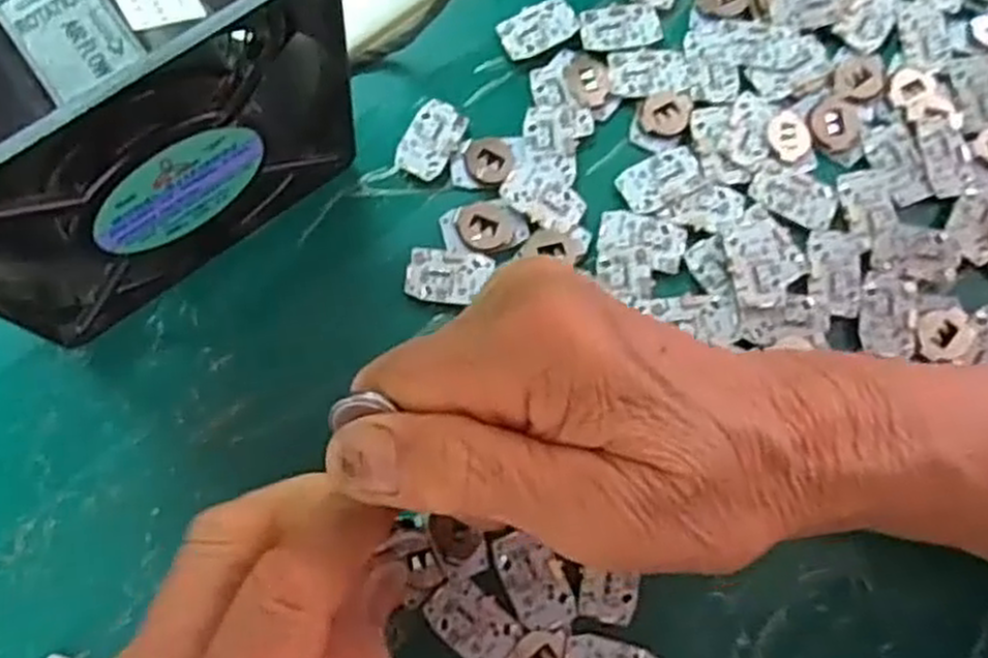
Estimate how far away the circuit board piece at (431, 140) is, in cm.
29.8
